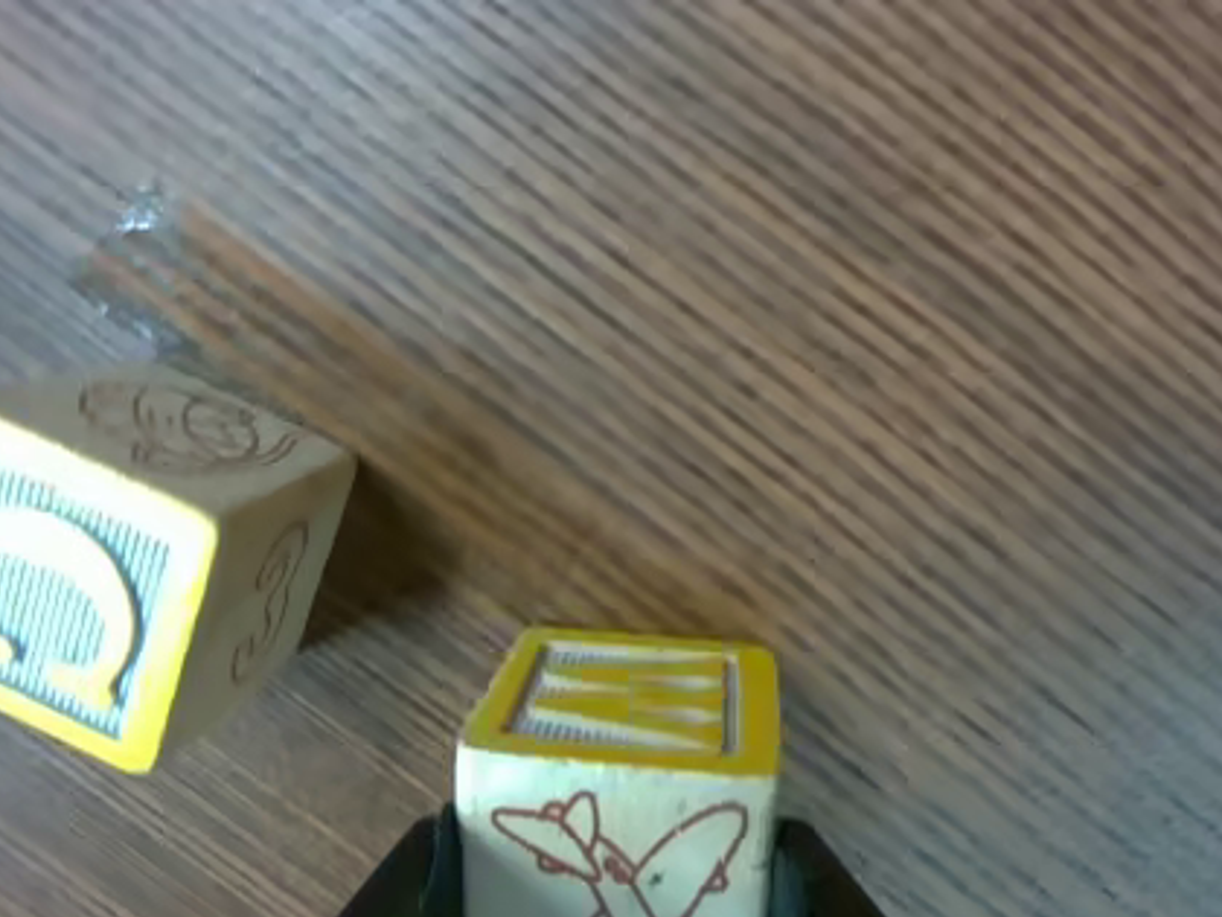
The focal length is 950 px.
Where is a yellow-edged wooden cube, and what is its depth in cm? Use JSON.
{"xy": [618, 743], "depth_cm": 8.8}
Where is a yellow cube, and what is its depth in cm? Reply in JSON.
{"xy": [126, 510], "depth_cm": 8.4}
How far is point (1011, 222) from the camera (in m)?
0.09
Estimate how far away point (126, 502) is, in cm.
8.3
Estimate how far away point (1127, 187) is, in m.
0.09
